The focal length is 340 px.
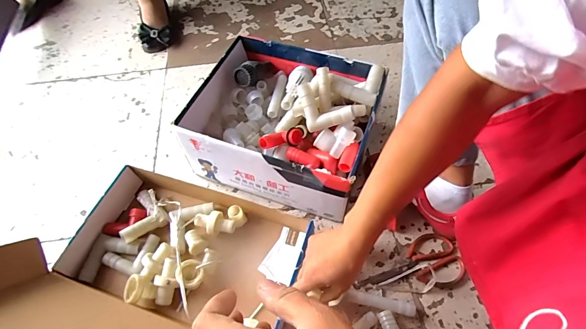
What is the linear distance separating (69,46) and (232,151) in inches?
33.33

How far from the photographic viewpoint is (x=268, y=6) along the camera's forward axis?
115.8 centimetres

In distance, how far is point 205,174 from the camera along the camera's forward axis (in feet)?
2.442

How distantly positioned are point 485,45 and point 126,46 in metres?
1.089

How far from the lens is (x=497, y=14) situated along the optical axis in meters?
0.255

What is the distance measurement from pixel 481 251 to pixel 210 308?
1.246ft

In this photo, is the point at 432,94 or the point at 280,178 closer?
the point at 432,94

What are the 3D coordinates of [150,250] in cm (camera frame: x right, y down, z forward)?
(-27.8, 16.9, 66.2)

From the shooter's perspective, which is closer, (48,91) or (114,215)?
(114,215)

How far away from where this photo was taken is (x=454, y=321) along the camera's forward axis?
1.970 ft

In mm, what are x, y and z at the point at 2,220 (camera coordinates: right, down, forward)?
(-638, 123, 746)

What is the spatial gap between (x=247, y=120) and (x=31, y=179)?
0.536 metres

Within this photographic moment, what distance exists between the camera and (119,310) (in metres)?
0.560

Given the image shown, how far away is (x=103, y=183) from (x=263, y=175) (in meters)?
0.406

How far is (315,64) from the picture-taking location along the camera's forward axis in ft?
2.547

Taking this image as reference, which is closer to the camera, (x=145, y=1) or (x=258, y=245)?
(x=258, y=245)

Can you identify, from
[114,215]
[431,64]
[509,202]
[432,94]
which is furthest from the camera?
[114,215]

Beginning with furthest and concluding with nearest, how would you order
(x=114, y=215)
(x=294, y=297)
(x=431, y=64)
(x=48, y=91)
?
(x=48, y=91) → (x=114, y=215) → (x=431, y=64) → (x=294, y=297)

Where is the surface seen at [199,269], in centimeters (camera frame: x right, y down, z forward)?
(-16.9, 18.9, 61.3)

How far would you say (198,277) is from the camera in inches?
23.66

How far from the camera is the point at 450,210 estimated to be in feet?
2.068

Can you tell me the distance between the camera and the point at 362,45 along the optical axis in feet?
3.339

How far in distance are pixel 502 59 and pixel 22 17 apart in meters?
1.428
